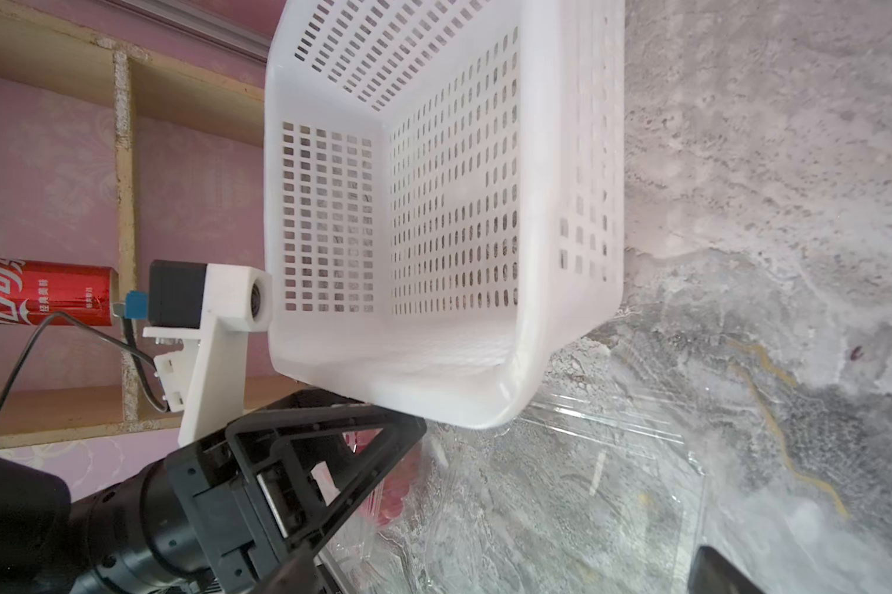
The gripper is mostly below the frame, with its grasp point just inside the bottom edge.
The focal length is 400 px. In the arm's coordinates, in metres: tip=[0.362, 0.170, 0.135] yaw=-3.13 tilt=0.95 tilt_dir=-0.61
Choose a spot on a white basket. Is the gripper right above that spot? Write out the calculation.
White basket: pixel (443, 111)
Going straight down, the gripper lands at: (707, 474)
Offset right in the image ≈ -0.195 m
Offset up in the image ≈ 0.236 m
Image right, in the arm's axes = (cos(yaw), sin(yaw)) = (cos(-3.13), sin(-3.13)) = (-1.000, -0.012)
Image up, in the arm's axes = (-sin(yaw), cos(yaw)) = (0.012, -1.000)
Move = offset right × image right + offset up × image up = -0.195 × (-1.000, -0.012) + 0.236 × (0.012, -1.000) = (0.198, -0.234) m
Target = tip + move = (0.362, 0.170) + (0.198, -0.234) = (0.560, -0.064) m
Distance to move = √(0.198² + (-0.234)²) = 0.307 m
Lined up (within 0.02 m)? 0.307 ≥ 0.02, so no
